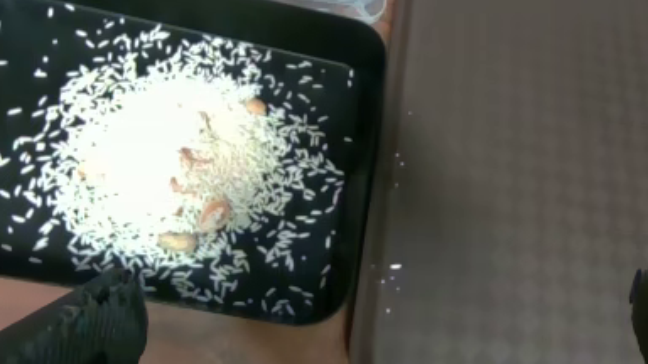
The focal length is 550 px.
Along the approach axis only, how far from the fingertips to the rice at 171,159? 0.204 m
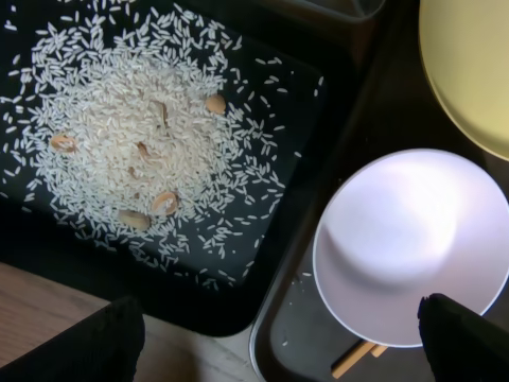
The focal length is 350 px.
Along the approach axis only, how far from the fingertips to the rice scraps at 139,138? 0.135 m
